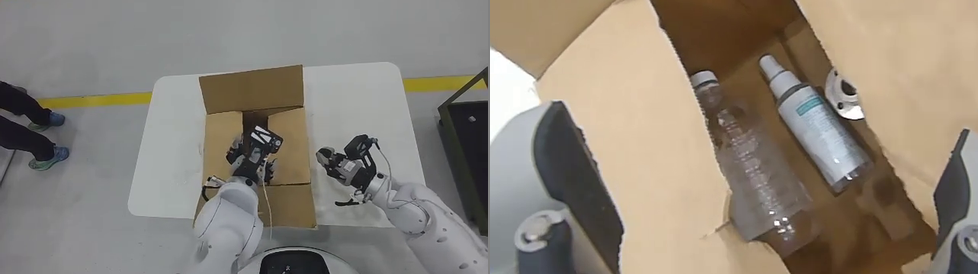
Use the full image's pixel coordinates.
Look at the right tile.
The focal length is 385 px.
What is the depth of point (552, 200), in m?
0.082
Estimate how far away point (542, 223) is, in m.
0.078
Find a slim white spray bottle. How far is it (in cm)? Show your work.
Pixel: (814, 126)
Edge pixels: (791, 131), (829, 104)
Apparent span = √((829 - 791)² + (131 - 104)²) = 47 px
True span ≈ 3.7 cm
Distance from the camera = focal length · true span / apparent span = 385 · 3.7 / 47 = 30.3 cm
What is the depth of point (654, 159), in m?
0.229
